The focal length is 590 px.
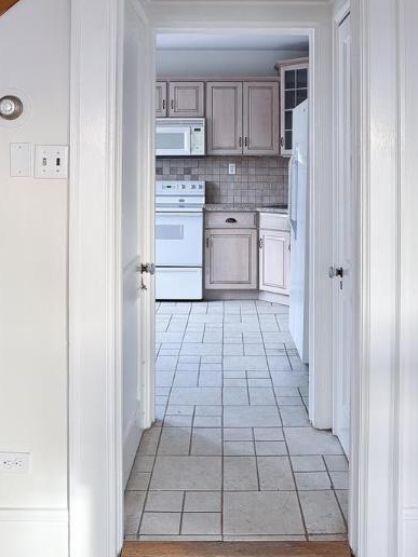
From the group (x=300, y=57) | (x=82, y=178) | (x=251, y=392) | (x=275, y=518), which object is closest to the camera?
(x=82, y=178)

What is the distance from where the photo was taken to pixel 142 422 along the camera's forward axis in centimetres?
308

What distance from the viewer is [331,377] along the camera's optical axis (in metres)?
3.05

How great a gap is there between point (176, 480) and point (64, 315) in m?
1.05

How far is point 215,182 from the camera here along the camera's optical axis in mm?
6591

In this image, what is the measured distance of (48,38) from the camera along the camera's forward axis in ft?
6.12

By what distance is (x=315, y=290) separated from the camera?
3.02 m

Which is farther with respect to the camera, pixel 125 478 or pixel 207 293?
pixel 207 293

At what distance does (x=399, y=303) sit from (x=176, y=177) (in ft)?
16.1

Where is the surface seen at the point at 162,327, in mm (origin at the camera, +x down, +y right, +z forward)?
(426, -406, 5215)

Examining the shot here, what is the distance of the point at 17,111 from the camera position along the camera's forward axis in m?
1.89

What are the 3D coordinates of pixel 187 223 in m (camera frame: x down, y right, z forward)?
(-0.57, -0.22, 6.07)

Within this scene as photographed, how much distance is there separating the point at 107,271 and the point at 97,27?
78 centimetres

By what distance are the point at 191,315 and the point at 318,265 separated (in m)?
2.79

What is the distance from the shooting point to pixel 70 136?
6.18 feet

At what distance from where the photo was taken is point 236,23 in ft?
9.23

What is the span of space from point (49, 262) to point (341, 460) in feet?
5.43

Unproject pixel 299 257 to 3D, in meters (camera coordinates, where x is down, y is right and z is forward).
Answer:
(-0.14, 0.60, 3.89)

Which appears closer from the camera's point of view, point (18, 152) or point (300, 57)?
point (18, 152)

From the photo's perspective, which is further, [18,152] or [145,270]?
[145,270]

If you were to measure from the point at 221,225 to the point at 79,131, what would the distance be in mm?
4337

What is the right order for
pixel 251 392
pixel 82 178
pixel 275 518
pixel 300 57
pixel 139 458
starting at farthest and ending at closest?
pixel 300 57
pixel 251 392
pixel 139 458
pixel 275 518
pixel 82 178

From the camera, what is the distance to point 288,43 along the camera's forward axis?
5.85m
